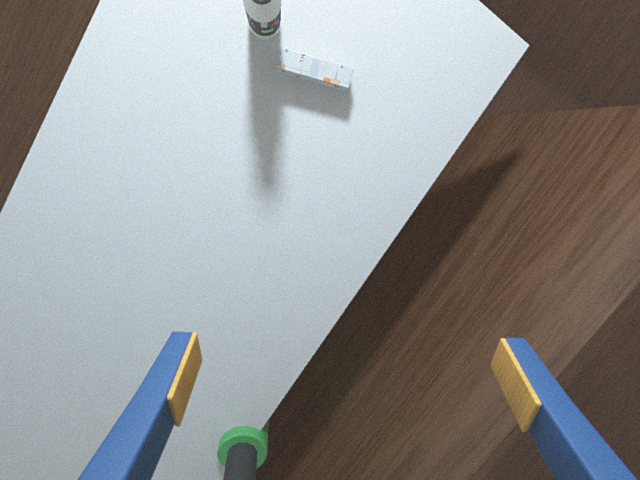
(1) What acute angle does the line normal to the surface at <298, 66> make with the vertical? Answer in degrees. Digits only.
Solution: 0
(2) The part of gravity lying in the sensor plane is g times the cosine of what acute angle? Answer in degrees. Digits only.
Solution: 73
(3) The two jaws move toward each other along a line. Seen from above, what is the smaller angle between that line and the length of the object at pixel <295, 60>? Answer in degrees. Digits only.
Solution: 13
